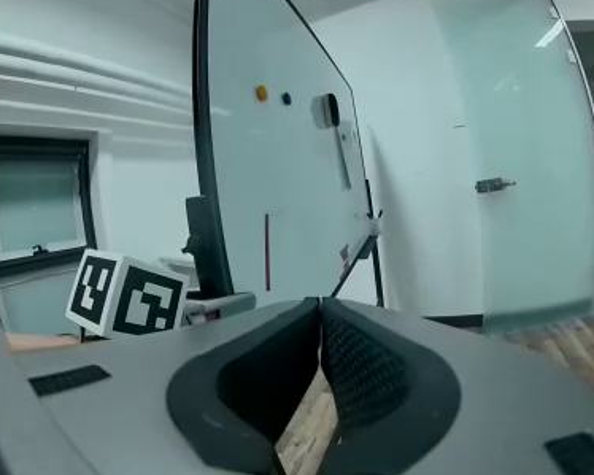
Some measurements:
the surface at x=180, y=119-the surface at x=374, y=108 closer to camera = The surface at x=374, y=108.
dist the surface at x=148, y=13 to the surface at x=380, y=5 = 215 centimeters.
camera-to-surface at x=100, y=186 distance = 153 centimeters.
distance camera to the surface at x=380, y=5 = 118 centimeters.
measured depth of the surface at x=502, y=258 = 127 centimeters.
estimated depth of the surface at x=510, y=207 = 117 centimeters.
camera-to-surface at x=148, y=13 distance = 146 centimeters.
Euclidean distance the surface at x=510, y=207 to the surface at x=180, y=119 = 286 centimeters.
